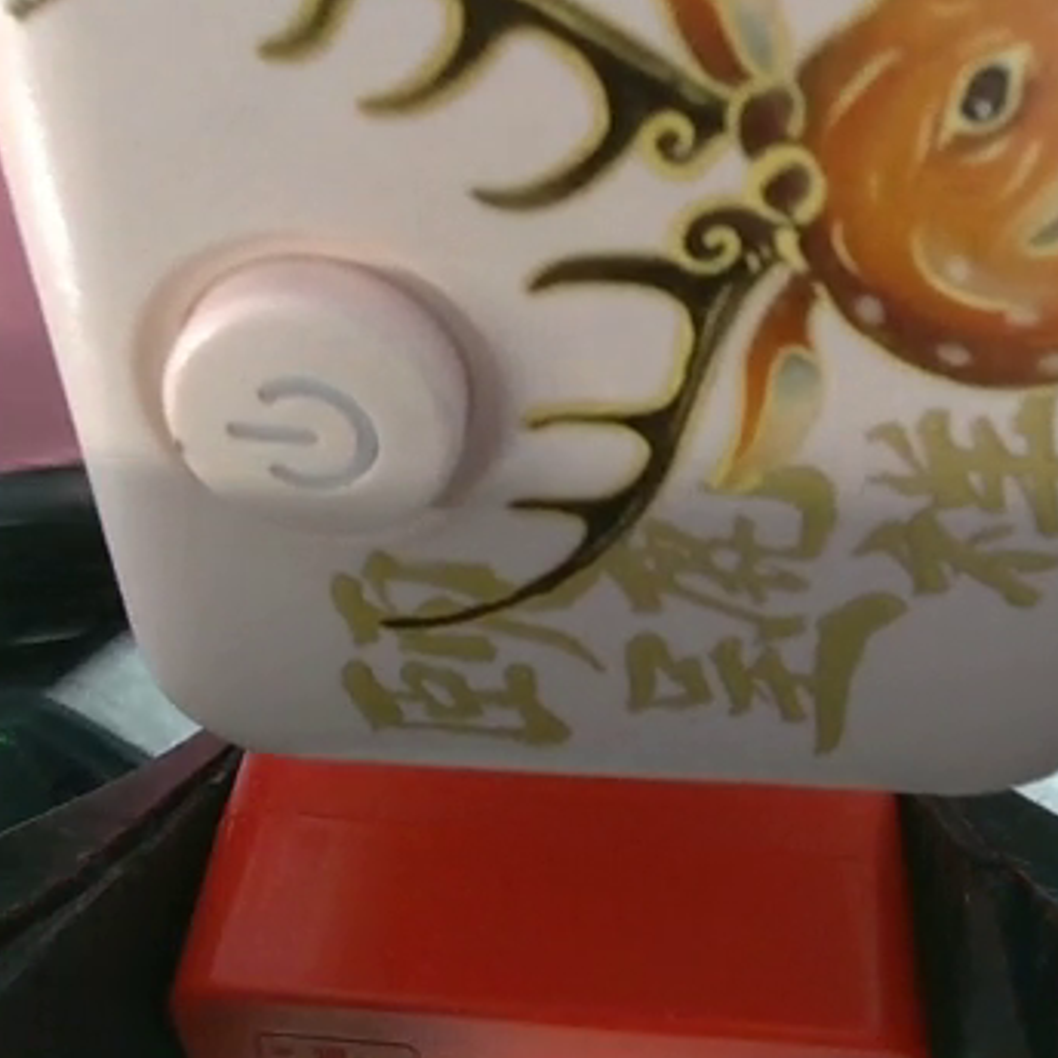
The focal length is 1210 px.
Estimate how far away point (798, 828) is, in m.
0.10
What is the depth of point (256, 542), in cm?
6.9
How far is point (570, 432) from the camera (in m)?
0.06
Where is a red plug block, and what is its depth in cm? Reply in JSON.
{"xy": [548, 1001], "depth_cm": 9.1}
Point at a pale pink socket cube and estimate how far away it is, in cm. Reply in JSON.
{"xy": [687, 281], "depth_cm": 5.7}
